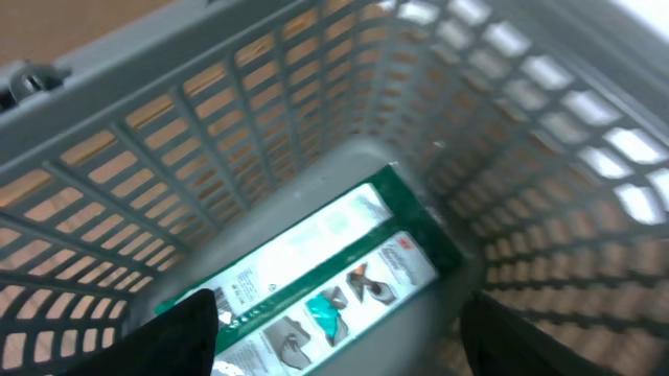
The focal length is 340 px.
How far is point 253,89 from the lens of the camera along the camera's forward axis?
0.23 m

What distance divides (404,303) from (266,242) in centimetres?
16.0

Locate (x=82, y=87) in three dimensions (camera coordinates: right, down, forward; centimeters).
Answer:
(-11.6, -4.6, 15.3)

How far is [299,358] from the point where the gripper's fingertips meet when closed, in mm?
269

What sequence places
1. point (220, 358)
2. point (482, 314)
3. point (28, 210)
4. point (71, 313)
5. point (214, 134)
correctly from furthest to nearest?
1. point (220, 358)
2. point (71, 313)
3. point (214, 134)
4. point (28, 210)
5. point (482, 314)

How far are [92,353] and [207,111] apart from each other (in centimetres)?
23.7

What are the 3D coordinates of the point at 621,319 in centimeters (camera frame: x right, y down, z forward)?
(17.0, 7.8, 20.0)

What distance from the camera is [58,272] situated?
0.756 feet

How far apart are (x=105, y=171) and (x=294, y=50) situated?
0.14 m

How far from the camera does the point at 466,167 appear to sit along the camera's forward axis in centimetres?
33.6

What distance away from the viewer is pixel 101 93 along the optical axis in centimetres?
16.1

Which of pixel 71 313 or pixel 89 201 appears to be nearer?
pixel 89 201

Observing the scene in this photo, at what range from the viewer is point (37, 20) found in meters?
0.42

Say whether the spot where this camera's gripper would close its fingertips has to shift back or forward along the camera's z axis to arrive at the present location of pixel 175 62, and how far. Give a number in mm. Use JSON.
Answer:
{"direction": "forward", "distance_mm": 81}

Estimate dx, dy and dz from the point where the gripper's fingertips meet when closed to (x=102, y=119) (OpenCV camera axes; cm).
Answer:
(-11.8, -6.9, 7.6)

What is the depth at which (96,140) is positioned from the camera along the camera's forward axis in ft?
0.58

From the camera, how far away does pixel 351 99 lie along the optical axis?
1.129ft

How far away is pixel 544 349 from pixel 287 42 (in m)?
0.22

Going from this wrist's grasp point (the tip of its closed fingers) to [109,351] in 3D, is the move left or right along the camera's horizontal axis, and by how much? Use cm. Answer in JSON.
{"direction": "left", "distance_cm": 4.1}

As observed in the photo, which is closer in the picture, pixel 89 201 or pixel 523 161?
pixel 89 201

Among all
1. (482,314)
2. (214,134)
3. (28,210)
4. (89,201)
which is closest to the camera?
(482,314)

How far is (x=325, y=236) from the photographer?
0.37 m

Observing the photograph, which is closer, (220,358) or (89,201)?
(89,201)

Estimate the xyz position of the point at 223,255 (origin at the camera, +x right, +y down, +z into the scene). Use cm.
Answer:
(-12.3, 7.3, 36.7)

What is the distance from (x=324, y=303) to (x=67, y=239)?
0.736 feet

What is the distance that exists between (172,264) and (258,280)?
87 mm

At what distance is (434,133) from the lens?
345 mm
